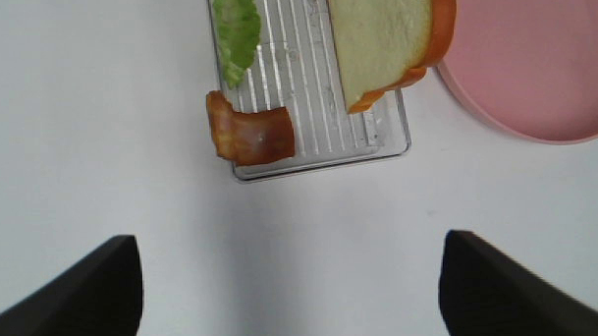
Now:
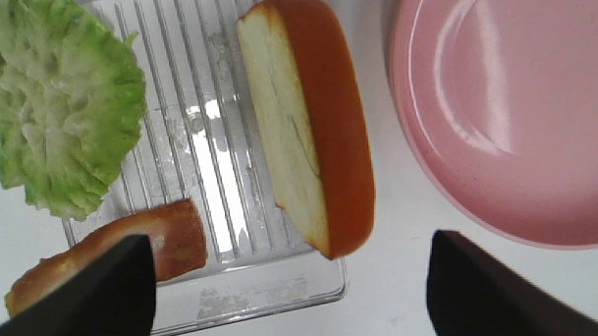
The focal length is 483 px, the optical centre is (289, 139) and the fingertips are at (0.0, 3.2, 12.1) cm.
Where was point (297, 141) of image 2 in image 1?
out of view
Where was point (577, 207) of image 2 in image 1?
[561, 126]
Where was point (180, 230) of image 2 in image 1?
[277, 128]
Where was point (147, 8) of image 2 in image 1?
out of view
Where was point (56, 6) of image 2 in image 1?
out of view
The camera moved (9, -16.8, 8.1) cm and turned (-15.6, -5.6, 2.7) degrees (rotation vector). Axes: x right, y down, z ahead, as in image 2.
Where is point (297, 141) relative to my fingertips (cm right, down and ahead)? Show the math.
Match in image 1: out of view, so can't triangulate
Estimated depth ≈ 17.1 cm
Right of the camera = (x - centre x) · depth / focal length = (297 - 289) · 17.1 / 483 = 0.3 cm
Down from the camera = (y - centre y) · depth / focal length = (141 - 139) · 17.1 / 483 = 0.1 cm
Offset = (right, down, depth) - fingertips = (0.3, 0.1, 17.1) - (0.0, 3.2, 12.1) = (0.3, -3.1, 5.0) cm
Is that point where the fingertips would close? no
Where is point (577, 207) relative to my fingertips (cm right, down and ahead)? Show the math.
Match in image 1: (561, 126)
Lens distortion: small
Without the rotation = (561, 126) rotated by (15.6, 5.6, -2.7) degrees = (639, -31)
Disparity in y = -31 - 207 = -238 px
Pixels from centre = -31 - 139 = -170 px
Depth = (focal length · move down - pixels from centre · move ahead) / disparity = (483 · (-16.8) - (-170) · 8.1) / (-238) = (-8114.4 - (-1377)) / (-238) = -6737.4 / (-238) = 28.3 cm
Right of the camera ≈ 16.7 cm
Down from the camera ≈ 3.9 cm
Offset = (right, down, depth) - fingertips = (16.7, 3.9, 28.3) - (0.0, 3.2, 12.1) = (16.7, 0.7, 16.2) cm
Is that point where the fingertips would close? no
